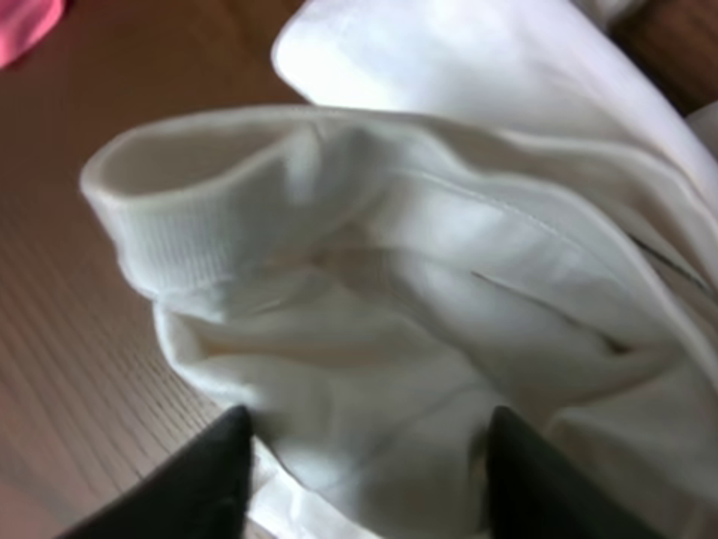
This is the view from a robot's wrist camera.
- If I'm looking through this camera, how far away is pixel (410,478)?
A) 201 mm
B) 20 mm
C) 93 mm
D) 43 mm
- C) 93 mm
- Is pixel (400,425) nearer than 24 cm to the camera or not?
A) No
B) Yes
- B) Yes
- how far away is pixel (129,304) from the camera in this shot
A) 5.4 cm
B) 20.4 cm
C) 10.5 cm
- B) 20.4 cm
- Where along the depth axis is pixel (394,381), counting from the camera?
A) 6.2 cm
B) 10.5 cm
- B) 10.5 cm
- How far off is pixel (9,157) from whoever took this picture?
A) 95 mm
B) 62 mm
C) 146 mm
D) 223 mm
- D) 223 mm
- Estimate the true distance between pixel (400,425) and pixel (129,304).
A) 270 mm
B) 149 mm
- B) 149 mm
